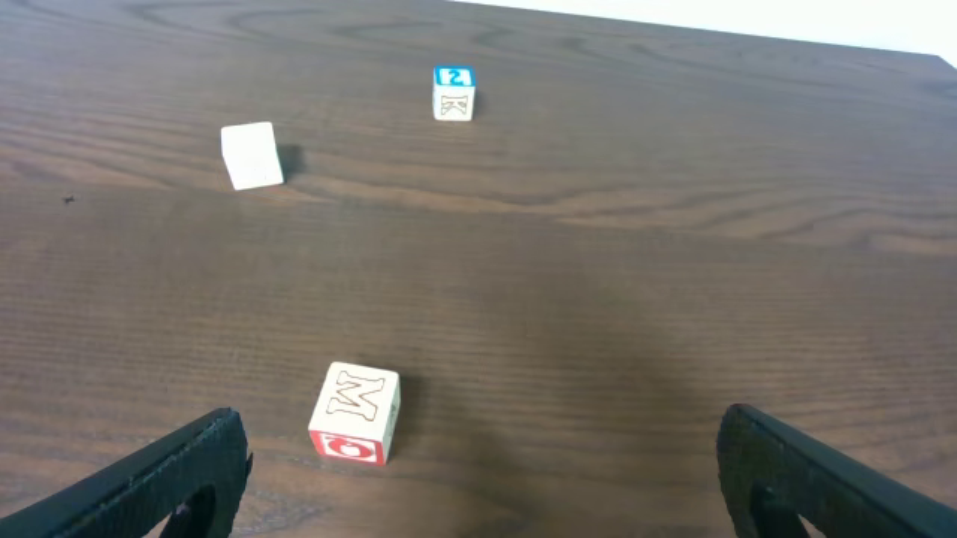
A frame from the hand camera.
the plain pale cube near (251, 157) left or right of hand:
Left.
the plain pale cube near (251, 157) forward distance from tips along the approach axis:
9.0 inches.
